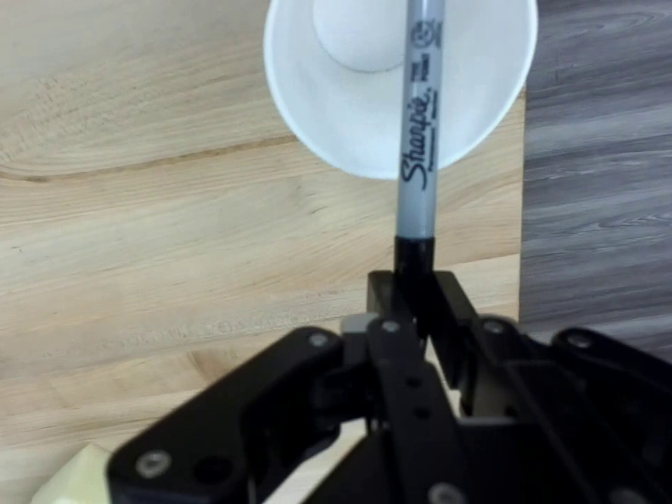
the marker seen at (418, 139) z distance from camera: 16 centimeters
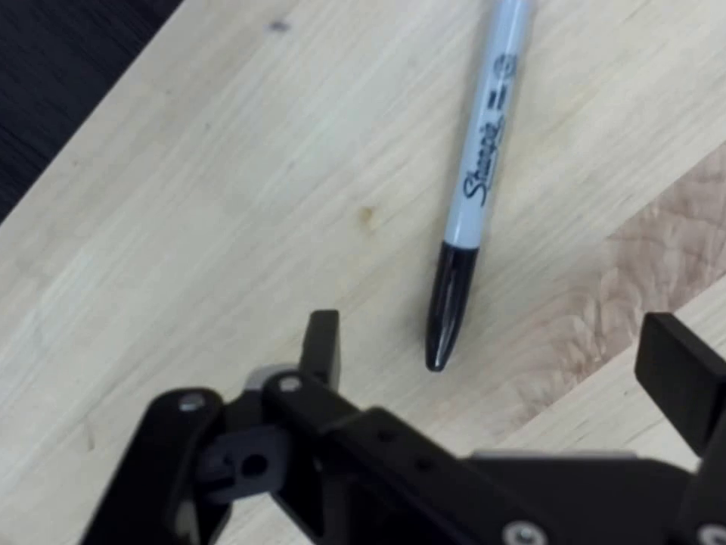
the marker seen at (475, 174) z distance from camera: 18 centimeters
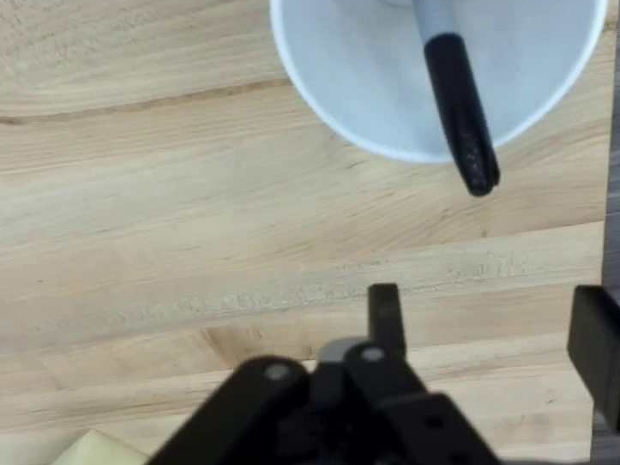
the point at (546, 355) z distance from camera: 40 centimeters
